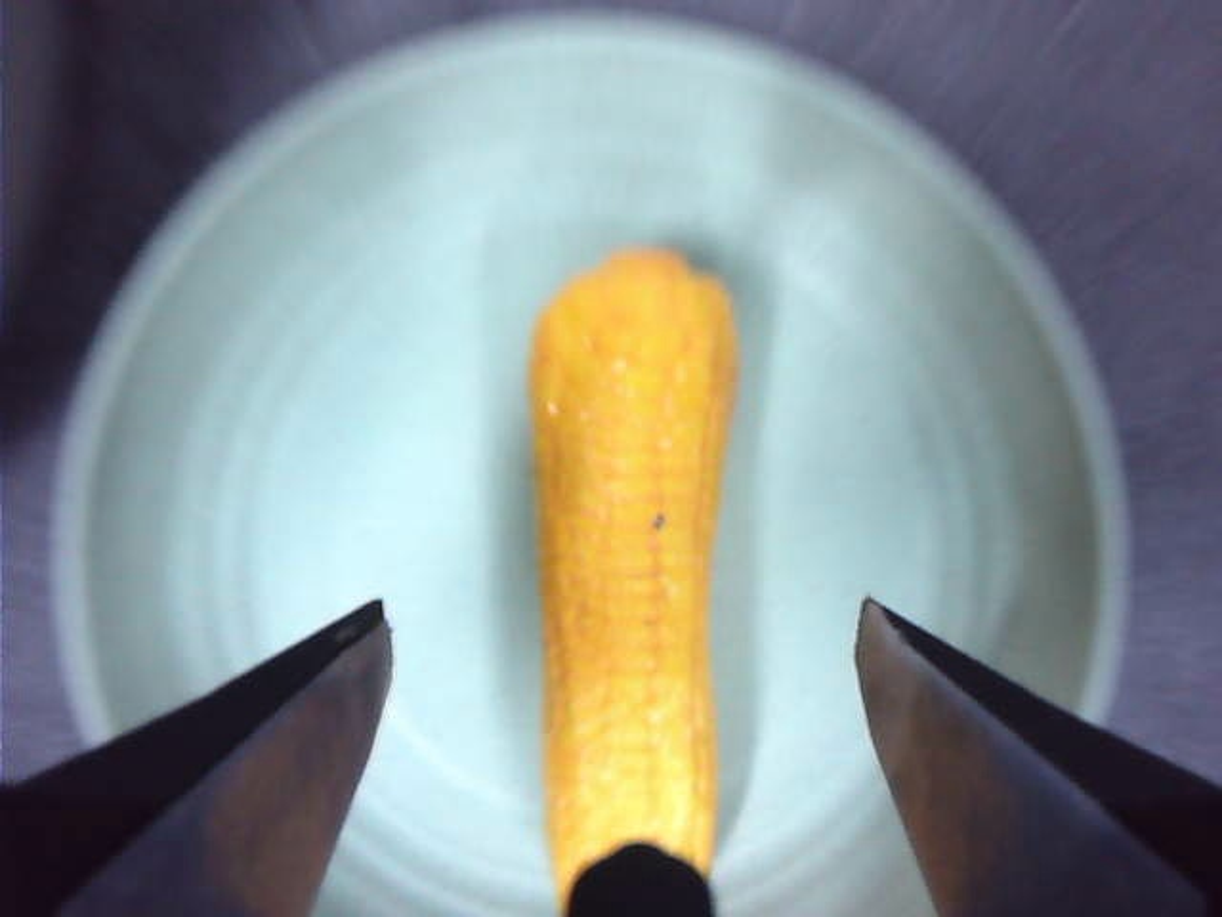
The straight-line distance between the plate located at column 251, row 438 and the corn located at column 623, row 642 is 95 mm.
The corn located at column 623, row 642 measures 32 mm across.
